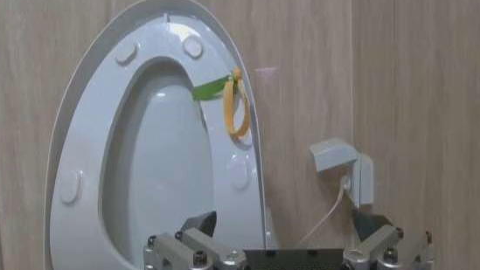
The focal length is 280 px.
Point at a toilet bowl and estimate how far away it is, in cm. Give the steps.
Position in the image: (144, 158)
Edge pixels: (46, 180), (260, 150)
Span in pixels = √((260 − 46)² + (180 − 150)²) = 216 px
True span ≈ 40.2 cm
Distance = focal length × true span / span in pixels = 280 × 40.2 / 216 = 52.1 cm
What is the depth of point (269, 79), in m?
0.852
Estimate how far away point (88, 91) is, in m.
0.541
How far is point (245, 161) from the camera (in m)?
0.503
